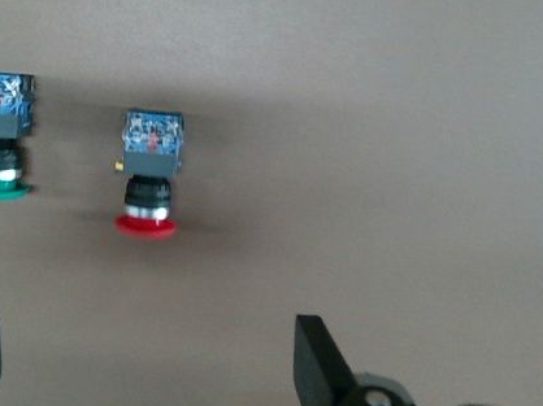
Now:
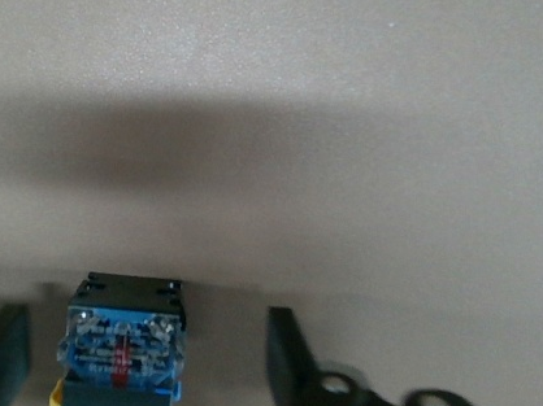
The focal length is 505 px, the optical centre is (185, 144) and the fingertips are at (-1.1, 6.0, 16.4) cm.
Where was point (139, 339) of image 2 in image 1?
[161, 128]
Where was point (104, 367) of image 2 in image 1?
[144, 142]
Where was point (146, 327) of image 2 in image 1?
[165, 123]
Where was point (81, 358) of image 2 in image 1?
[133, 138]
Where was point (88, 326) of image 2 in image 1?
[137, 122]
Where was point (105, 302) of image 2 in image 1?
[145, 110]
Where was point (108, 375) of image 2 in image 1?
[146, 146]
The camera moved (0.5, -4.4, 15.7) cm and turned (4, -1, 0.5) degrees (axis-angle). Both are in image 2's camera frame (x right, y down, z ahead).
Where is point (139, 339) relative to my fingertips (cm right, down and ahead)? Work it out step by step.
In image 1: (161, 128)
Lens distortion: small
Without the rotation = (161, 128) rotated by (-4, 1, -0.5) degrees = (170, 163)
Disparity in y = 163 - 339 = -176 px
Pixels from centre = 163 - 144 = 19 px
Depth = (focal length * move down - pixels from centre * move ahead) / disparity = (505 * (-4.4) - 19 * 15.7) / (-176) = (-2222 - 298.3) / (-176) = -2520.3 / (-176) = 14.3 cm
Right of the camera = (x - centre x) * depth / focal length = (139 - 185) * 14.3 / 505 = -1.3 cm
Down from the camera = (y - centre y) * depth / focal length = (339 - 144) * 14.3 / 505 = 5.5 cm
Offset = (right, down, depth) - fingertips = (-1.3, 5.5, 14.3) - (-1.1, 6.0, 16.4) = (-0.2, -0.5, -2.1) cm
Between the fingers? yes
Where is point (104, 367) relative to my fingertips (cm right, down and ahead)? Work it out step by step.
In image 1: (144, 142)
Lens distortion: small
Without the rotation = (144, 142) rotated by (-4, 1, -0.5) degrees = (153, 178)
Disparity in y = 178 - 367 = -189 px
Pixels from centre = 178 - 144 = 34 px
Depth = (focal length * move down - pixels from centre * move ahead) / disparity = (505 * (-4.4) - 34 * 15.7) / (-189) = (-2222 - 533.8) / (-189) = -2755.8 / (-189) = 14.6 cm
Right of the camera = (x - centre x) * depth / focal length = (104 - 185) * 14.6 / 505 = -2.3 cm
Down from the camera = (y - centre y) * depth / focal length = (367 - 144) * 14.6 / 505 = 6.4 cm
Offset = (right, down, depth) - fingertips = (-2.3, 6.4, 14.6) - (-1.1, 6.0, 16.4) = (-1.2, 0.4, -1.8) cm
Between the fingers? yes
